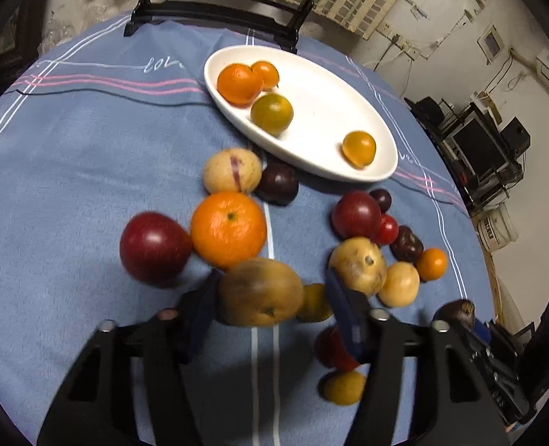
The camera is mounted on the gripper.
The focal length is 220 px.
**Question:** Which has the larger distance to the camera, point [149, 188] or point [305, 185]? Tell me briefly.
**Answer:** My answer is point [305, 185].

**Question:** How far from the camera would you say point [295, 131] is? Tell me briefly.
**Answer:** Looks like 21.5 centimeters.

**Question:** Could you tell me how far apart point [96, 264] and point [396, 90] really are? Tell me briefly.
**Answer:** I get 155.3 centimeters.

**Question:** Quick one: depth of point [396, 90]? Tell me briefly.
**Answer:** About 104.5 centimeters from the camera.

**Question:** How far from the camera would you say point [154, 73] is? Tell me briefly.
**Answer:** It's 17.8 centimeters away.

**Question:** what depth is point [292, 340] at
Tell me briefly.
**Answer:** 12.5 centimeters.

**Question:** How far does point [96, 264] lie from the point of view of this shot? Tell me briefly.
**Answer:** About 9.6 centimeters from the camera.

